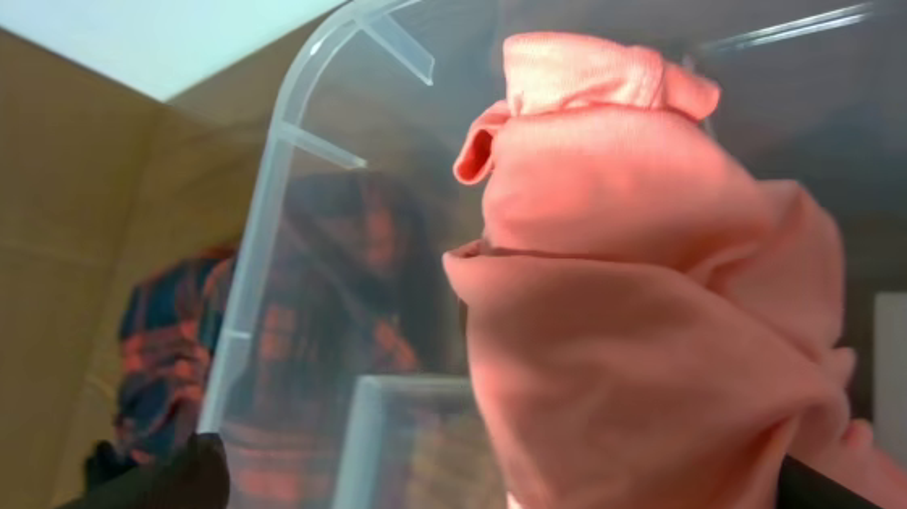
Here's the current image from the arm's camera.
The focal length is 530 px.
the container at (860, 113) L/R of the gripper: right
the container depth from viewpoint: 0.17 meters
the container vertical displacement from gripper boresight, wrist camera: up: 0.05 meters
